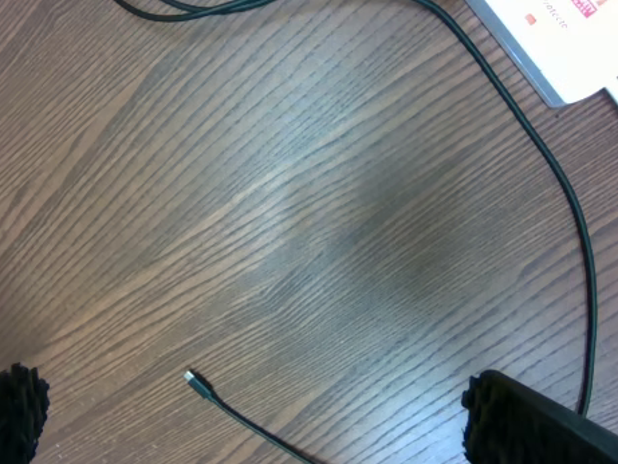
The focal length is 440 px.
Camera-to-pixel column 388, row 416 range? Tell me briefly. Pixel column 388, row 416 sits about 35.1 centimeters away.
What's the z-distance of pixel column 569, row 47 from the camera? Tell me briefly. Roughly 28.0 centimeters from the viewpoint.
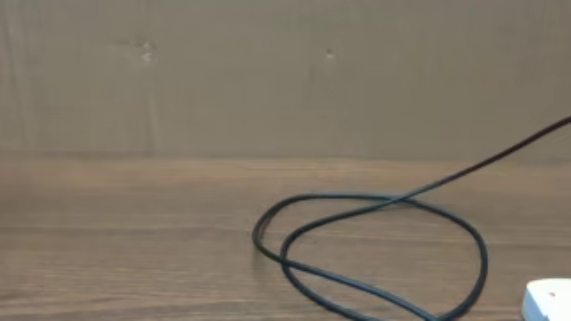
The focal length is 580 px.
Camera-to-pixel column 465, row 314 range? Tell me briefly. Pixel column 465, row 314 sits about 38.9 centimeters away.
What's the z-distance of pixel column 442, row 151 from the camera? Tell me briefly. Roughly 63.0 centimeters from the viewpoint.
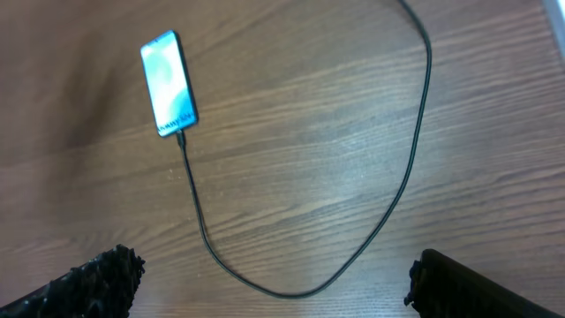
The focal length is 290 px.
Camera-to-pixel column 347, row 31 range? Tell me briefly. Pixel column 347, row 31 sits about 35.7 centimeters away.
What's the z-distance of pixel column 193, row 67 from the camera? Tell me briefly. Roughly 43.9 centimeters from the viewpoint.
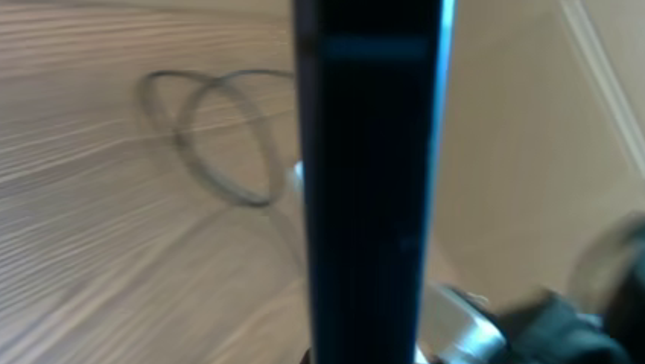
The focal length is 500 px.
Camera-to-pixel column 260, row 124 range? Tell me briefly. Pixel column 260, row 124 sits about 71.6 centimeters away.
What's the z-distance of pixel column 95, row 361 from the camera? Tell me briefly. Roughly 38.9 centimeters from the viewpoint.
